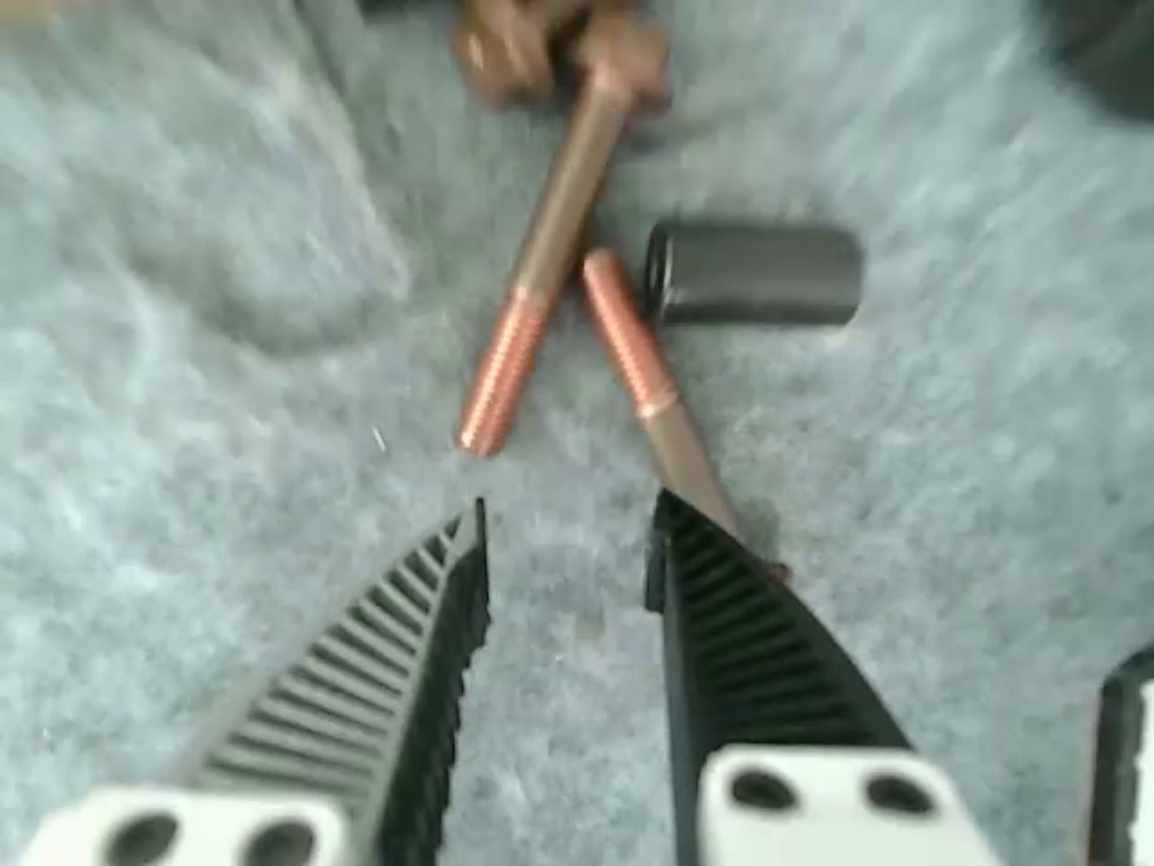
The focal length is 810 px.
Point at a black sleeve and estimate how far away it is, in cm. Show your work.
Location: (754, 273)
Edge pixels: (642, 271), (862, 271)
Apparent size = 862 - 642 = 220 px
True size ≈ 3.7 cm
Distance from the camera = focal length * true size / apparent size = 810 * 3.7 / 220 = 13.6 cm
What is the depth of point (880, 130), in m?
0.14
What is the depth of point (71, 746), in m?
0.15
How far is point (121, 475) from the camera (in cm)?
14.6
